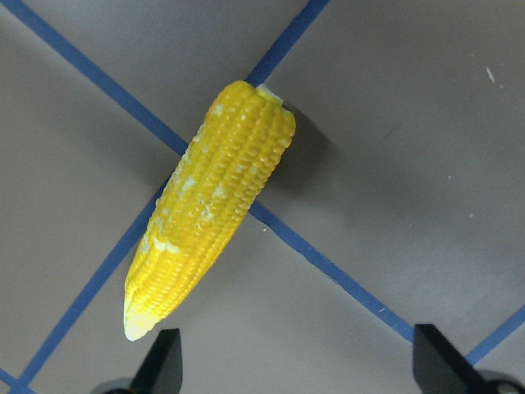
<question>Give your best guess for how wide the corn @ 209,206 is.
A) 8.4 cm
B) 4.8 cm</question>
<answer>B)</answer>
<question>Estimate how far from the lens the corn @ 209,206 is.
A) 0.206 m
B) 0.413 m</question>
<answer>A)</answer>
